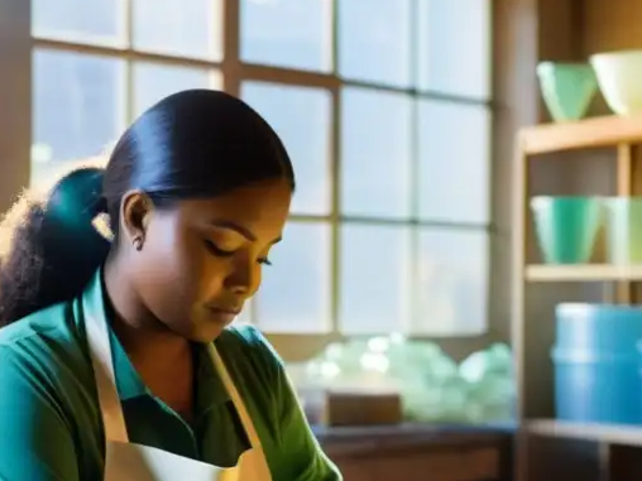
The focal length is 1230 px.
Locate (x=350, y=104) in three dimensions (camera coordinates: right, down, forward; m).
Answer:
(0.09, -0.40, 3.62)

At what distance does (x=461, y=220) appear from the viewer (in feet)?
12.7

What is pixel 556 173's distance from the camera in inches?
153

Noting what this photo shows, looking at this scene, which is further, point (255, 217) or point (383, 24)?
point (383, 24)

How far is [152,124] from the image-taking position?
145 cm

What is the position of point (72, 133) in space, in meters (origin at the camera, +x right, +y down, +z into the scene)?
(-0.63, -0.27, 3.12)

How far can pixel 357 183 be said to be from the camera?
3.62 m

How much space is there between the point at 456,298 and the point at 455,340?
134mm

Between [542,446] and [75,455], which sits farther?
[542,446]

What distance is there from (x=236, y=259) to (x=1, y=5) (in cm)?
171

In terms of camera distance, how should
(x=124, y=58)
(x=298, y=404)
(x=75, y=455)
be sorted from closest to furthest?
(x=75, y=455) → (x=298, y=404) → (x=124, y=58)

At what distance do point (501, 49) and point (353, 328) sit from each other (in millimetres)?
1053

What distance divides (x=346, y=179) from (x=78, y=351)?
2.20m

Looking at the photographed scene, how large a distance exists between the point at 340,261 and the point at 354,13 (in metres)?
0.73

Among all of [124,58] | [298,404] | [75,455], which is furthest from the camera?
[124,58]

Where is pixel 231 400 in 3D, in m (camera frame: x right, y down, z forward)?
(-0.12, 0.21, 1.59)

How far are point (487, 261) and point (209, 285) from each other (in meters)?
2.58

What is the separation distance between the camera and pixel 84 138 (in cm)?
314

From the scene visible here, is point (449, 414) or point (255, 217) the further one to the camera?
point (449, 414)

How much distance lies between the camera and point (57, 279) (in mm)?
1593

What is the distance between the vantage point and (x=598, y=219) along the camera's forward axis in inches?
132

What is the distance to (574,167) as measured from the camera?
387 centimetres

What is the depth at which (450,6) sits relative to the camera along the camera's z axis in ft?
12.7
